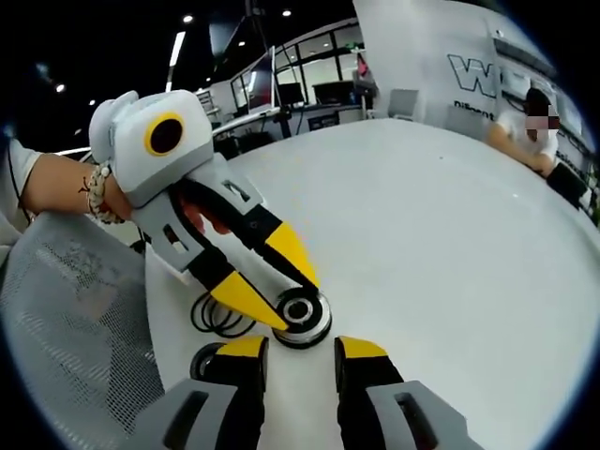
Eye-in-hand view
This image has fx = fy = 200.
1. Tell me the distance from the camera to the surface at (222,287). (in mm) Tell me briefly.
Estimated at 108 mm.
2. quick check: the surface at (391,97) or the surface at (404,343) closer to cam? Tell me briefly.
The surface at (404,343), I think.
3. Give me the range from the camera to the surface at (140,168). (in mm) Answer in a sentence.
That's 83 mm.
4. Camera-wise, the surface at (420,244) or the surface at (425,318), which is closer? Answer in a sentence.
The surface at (425,318) sits closer.
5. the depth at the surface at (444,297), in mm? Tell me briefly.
Around 128 mm.
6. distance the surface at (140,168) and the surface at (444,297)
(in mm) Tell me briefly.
About 237 mm, straight-line.
